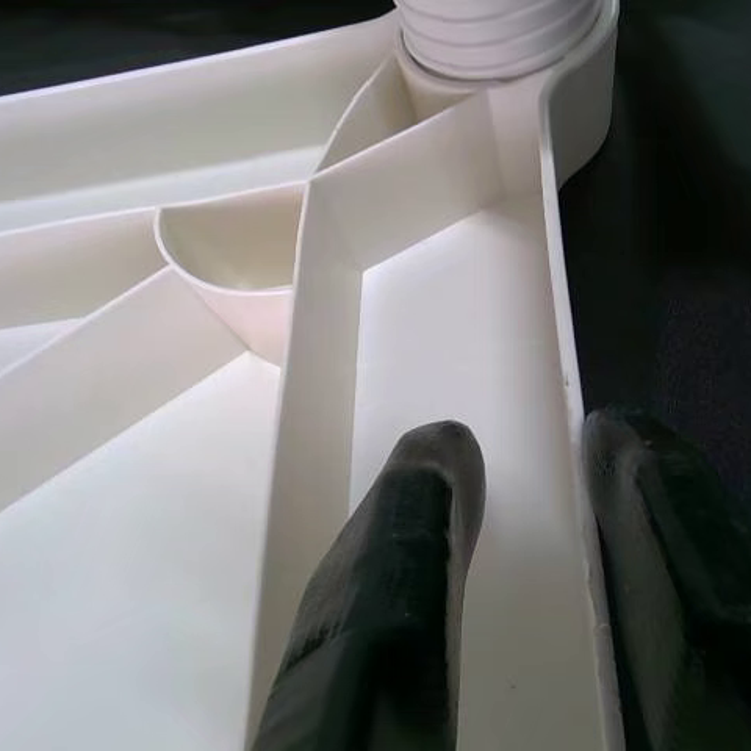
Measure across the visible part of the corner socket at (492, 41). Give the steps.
True size ≈ 4.3 cm
Endpoints: (402, 41), (578, 41)
Apparent size = 578 - 402 = 176 px
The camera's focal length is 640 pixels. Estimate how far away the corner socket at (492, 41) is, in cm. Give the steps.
Depth = focal length · true size / apparent size = 640 · 4.3 / 176 = 15.6 cm
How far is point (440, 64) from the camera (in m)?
0.153
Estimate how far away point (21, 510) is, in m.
0.175
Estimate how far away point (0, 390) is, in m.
0.154
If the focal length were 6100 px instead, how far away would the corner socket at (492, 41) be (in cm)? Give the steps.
Depth = focal length · true size / apparent size = 6100 · 4.3 / 176 = 149.0 cm
